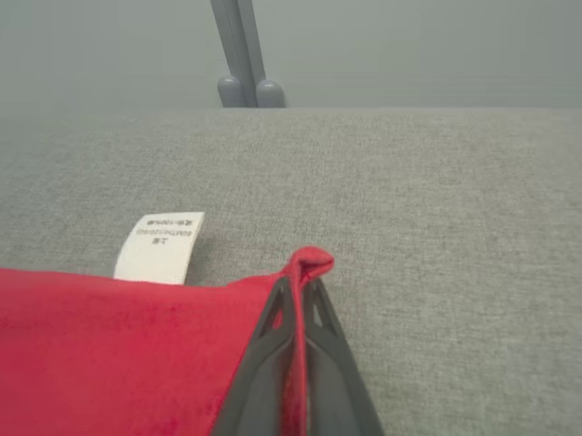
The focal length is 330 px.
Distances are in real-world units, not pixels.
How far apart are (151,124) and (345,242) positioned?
6.39 inches

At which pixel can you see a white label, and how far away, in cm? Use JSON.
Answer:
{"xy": [161, 247], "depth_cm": 11.9}

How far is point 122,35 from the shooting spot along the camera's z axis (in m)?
0.512

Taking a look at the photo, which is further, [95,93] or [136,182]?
[95,93]

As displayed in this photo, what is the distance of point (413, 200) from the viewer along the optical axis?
149mm

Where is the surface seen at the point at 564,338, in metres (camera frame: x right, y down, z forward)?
(0.087, 0.038, 0.100)

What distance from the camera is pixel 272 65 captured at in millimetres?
491

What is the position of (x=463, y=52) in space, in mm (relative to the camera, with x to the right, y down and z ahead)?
(211, -203, 423)

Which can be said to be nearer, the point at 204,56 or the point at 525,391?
the point at 525,391

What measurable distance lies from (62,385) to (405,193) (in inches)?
5.80

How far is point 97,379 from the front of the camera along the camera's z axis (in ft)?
0.311

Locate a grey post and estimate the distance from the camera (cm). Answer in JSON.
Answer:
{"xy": [242, 44], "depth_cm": 49.5}

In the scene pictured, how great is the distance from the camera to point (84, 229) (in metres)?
0.153

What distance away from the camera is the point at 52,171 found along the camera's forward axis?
0.193 m

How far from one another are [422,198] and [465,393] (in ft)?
0.274

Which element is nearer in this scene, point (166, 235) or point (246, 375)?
point (246, 375)

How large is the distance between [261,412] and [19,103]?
826 mm

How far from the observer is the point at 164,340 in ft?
0.334

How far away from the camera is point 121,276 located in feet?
0.387
